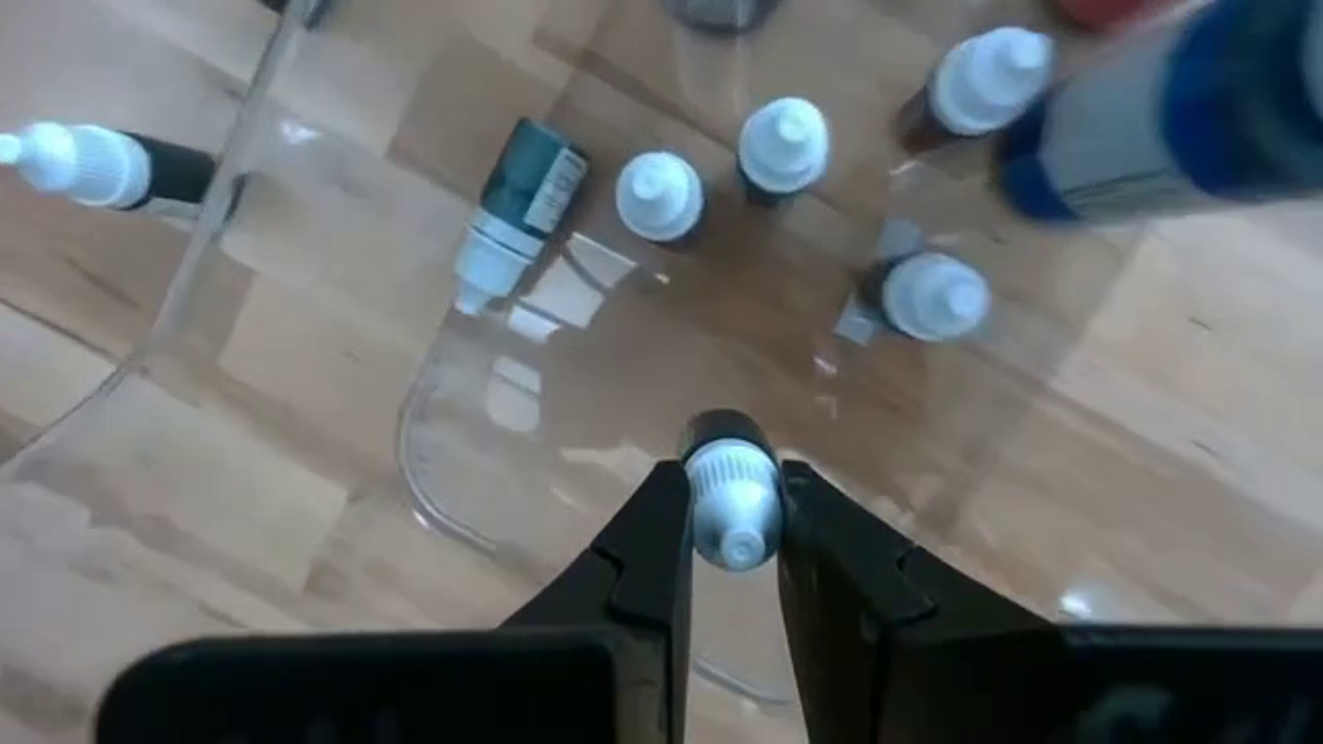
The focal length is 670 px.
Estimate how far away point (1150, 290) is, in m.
0.171
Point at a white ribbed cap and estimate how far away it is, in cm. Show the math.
Location: (658, 187)
Edges: (659, 151), (659, 240)
Span in pixels = 240 - 151 = 89 px
Real span ≈ 1.7 cm
Depth = focal length * real span / span in pixels = 670 * 1.7 / 89 = 12.8 cm
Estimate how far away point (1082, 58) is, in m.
0.164
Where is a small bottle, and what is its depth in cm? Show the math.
Location: (782, 135)
Edges: (740, 170), (827, 126)
Span in pixels = sqrt((827 - 740)^2 + (170 - 126)^2) = 97 px
Real span ≈ 1.9 cm
Depth = focal length * real span / span in pixels = 670 * 1.9 / 97 = 13.1 cm
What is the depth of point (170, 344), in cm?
18.8
